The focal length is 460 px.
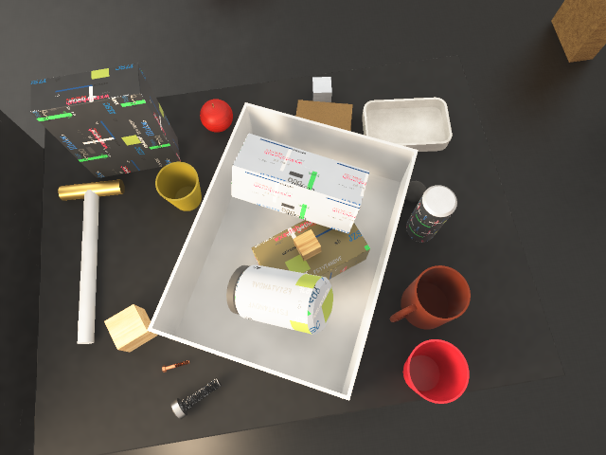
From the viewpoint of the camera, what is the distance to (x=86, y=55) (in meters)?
1.91

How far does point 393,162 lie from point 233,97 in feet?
1.17

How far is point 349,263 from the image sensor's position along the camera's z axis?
2.477 feet

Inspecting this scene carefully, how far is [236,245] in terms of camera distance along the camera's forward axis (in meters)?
0.81

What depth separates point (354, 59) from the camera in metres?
1.89

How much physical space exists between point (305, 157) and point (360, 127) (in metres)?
0.23

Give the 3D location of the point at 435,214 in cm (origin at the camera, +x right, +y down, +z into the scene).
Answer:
(20.0, -1.9, 69.0)

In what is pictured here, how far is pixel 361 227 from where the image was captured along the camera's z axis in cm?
82.1

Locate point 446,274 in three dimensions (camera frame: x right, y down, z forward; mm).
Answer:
(224, 73, 712)

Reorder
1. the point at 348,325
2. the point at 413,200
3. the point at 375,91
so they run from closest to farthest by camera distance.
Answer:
the point at 348,325
the point at 413,200
the point at 375,91

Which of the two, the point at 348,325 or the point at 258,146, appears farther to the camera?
the point at 348,325

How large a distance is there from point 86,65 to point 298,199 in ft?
5.31

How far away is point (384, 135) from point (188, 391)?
22.79 inches

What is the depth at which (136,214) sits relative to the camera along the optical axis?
0.84m

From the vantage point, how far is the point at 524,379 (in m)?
0.73

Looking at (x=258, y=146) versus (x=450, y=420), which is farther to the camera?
(x=450, y=420)

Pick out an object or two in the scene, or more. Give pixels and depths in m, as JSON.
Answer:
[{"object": "mug", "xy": [435, 297], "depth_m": 0.777}, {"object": "cup", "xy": [436, 372], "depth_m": 0.736}, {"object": "bolt", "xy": [192, 399], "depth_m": 0.711}, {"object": "ball", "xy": [415, 191], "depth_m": 0.805}]

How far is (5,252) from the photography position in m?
0.85
